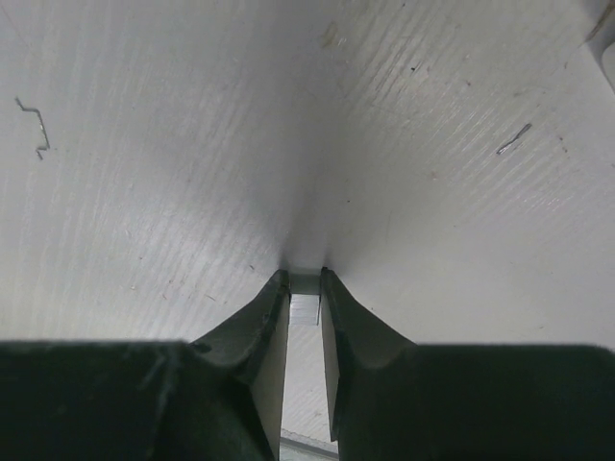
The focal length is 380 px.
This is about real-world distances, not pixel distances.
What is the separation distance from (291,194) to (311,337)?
0.246 feet

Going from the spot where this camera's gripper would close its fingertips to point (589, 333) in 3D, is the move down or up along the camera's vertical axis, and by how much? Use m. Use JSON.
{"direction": "down", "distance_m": 0.029}

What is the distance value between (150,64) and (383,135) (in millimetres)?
71

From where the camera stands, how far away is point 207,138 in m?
0.117

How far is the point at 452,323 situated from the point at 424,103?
10.1 centimetres

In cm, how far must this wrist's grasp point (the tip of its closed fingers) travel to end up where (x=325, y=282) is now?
2.3

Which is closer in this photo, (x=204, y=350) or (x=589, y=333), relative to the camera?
(x=204, y=350)

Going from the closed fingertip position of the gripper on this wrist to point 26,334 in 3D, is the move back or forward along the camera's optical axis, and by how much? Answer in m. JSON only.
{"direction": "forward", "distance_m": 0.022}

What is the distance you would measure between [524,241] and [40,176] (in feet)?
0.571

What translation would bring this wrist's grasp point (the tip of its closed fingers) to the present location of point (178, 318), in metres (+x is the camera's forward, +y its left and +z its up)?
(0.015, 0.056, -0.020)

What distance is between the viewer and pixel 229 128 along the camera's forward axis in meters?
0.116

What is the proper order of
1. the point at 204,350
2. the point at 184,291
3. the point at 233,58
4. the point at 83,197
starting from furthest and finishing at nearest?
the point at 184,291 > the point at 83,197 > the point at 233,58 > the point at 204,350

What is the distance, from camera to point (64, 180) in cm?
12.6

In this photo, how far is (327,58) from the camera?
104 mm

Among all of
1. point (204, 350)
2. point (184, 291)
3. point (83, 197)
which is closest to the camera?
point (204, 350)

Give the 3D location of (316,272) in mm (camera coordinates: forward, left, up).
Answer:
(149, -3, -16)

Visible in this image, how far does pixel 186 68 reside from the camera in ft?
0.346

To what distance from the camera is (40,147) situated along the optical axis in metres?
0.119

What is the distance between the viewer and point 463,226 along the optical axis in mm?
136

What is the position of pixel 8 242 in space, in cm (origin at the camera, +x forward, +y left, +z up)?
(14.1, 11.5, -0.4)

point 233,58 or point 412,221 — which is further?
point 412,221

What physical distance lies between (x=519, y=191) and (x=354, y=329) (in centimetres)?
8.3

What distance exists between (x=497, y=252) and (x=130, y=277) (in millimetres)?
146

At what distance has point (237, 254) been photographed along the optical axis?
0.144 metres

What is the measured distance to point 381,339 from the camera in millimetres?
80

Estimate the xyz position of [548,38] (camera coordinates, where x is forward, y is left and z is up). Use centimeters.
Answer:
(10.1, -6.5, 5.3)

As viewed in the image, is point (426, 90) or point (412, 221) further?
point (412, 221)
